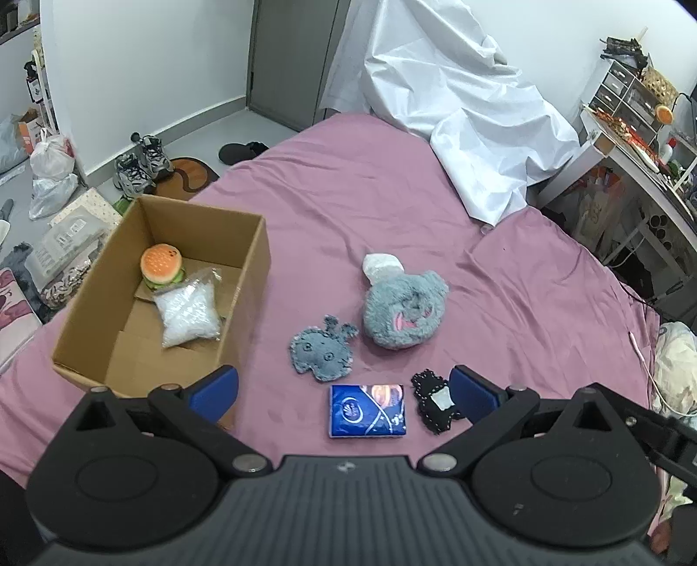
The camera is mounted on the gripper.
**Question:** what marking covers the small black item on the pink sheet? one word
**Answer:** Dots

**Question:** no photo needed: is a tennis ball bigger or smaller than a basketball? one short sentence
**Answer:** A tennis ball is smaller than a basketball.

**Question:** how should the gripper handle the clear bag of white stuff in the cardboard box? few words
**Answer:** Gently, without puncturing the bag

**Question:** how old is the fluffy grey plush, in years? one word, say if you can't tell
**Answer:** Unknown

**Question:** Are the camera and the cardboard box @ (244, 278) separated by more than 10 centimetres?
**Answer:** yep

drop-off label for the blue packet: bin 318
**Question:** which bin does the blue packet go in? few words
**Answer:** Bin 318

